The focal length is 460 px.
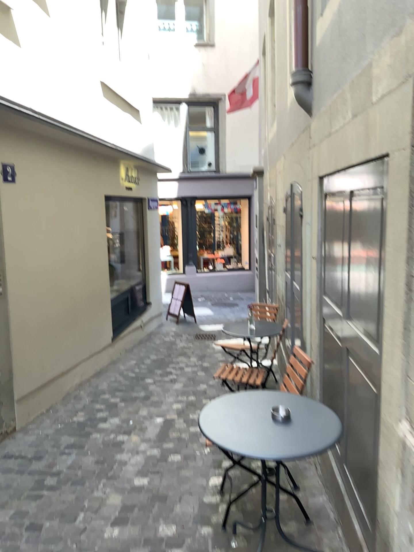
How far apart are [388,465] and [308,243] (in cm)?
180

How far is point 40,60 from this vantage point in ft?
13.9

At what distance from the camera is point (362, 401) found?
1938mm

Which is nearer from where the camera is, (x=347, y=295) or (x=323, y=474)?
(x=347, y=295)

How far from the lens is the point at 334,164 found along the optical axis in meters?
2.31

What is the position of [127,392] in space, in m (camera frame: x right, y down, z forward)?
(-0.84, 1.23, 4.80)

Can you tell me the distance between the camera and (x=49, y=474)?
10.1ft

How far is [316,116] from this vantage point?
275 cm

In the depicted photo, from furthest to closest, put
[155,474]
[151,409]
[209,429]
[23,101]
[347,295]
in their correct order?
[151,409] → [23,101] → [155,474] → [347,295] → [209,429]

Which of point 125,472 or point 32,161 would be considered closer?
point 125,472

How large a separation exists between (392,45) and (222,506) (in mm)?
2398

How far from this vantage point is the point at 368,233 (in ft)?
5.97

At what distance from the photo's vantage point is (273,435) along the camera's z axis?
1.78 m

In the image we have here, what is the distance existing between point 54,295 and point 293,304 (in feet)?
7.67

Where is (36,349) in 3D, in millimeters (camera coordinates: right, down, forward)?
(-1517, 664, 4094)

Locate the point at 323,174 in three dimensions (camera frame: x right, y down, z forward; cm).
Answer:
(65, -56, 259)

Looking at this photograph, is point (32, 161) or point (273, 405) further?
point (32, 161)

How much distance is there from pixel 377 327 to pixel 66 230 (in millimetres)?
3789

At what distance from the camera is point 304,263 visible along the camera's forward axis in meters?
3.25

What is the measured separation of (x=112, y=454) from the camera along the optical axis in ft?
11.0

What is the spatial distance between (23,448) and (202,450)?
1.33 meters

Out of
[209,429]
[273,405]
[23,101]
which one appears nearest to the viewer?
[209,429]

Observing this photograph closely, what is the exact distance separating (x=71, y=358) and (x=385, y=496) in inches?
153
